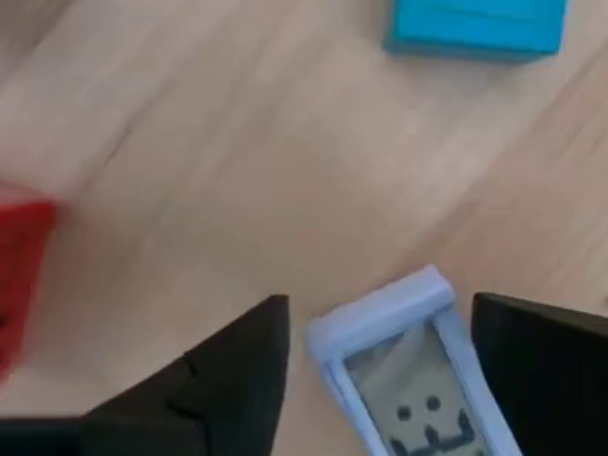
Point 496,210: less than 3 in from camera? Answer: No.
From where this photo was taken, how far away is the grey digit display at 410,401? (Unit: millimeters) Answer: I'd say 112 mm.
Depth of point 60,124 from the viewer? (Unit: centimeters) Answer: The depth is 11.5 cm.
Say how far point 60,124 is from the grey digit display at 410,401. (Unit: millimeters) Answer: Roughly 103 mm.
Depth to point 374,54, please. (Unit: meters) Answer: Maybe 0.111 m.
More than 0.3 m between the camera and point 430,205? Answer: No.
